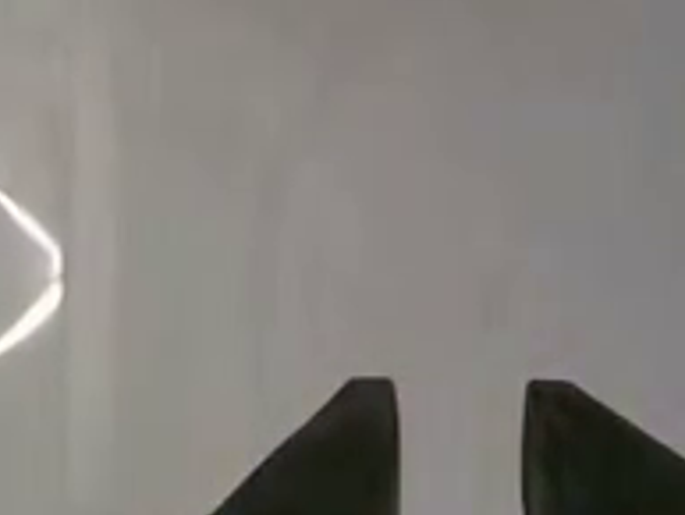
Quick one: depth of pixel x=598, y=474?
Answer: 82 millimeters.
Guess how far pixel x=441, y=161 is from the lens.
Answer: 294 millimeters.
How far off is pixel x=441, y=126 from whoever took this picture?
Answer: 298 millimeters.
Estimate the true distance between pixel x=441, y=161 and pixel x=58, y=221.
Answer: 97 millimeters.
Hey, which is nearer the camera, pixel x=562, y=413 or pixel x=72, y=236?
Answer: Pixel x=562, y=413.
quick q: pixel x=58, y=221 farther from cam than pixel x=583, y=207? True or false?
Answer: False.
